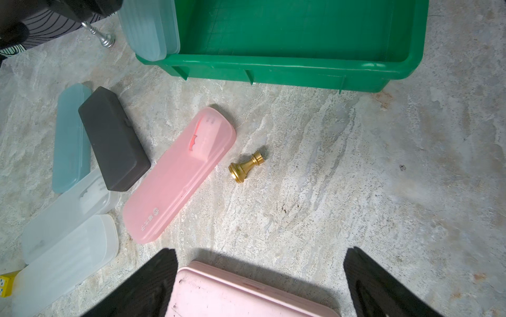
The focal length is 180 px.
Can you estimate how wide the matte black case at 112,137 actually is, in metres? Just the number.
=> 0.076
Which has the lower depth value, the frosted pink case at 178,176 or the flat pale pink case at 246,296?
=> flat pale pink case
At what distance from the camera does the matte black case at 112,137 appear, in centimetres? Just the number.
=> 29.8
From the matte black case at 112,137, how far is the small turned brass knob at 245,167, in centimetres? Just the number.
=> 24.2
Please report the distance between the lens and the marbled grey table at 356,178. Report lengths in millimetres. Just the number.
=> 210
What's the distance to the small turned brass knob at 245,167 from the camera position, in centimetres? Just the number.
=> 23.2
